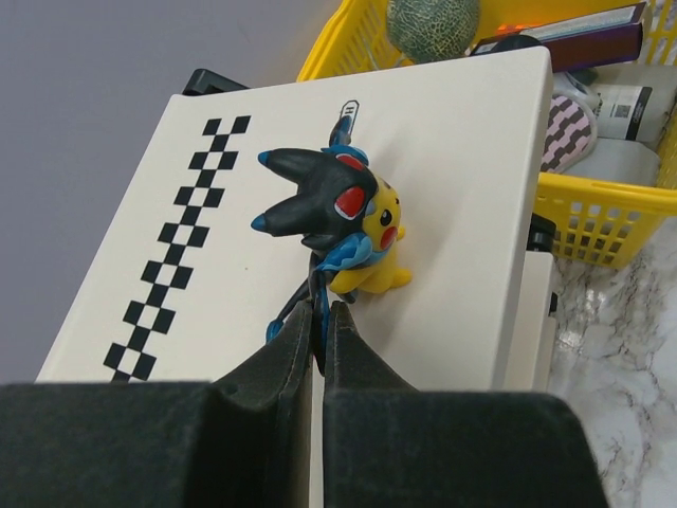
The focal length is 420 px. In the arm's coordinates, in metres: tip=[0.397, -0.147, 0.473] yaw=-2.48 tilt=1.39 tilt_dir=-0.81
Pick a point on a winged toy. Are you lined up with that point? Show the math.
Winged toy: pixel (339, 227)
Where the gripper would land if lowered vertically: (323, 311)
Offset right in the picture ≈ 0.021 m
Offset up in the picture ≈ 0.013 m
Picture right, in the arm's axes = (cos(yaw), sin(yaw)) = (cos(-2.48), sin(-2.48)) = (-0.789, -0.614)
Picture up, in the arm's axes = (-sin(yaw), cos(yaw)) = (0.614, -0.789)
Move = offset right · picture right + offset up · picture up = 0.021 · (-0.789, -0.614) + 0.013 · (0.614, -0.789) = (-0.009, -0.023) m
New position = tip + move = (0.397, -0.147) + (-0.009, -0.023) = (0.388, -0.170) m
Length of the move = √((-0.009)² + (-0.023)²) = 0.025 m
Lined up (within 0.02 m)? 0.025 ≥ 0.02, so no
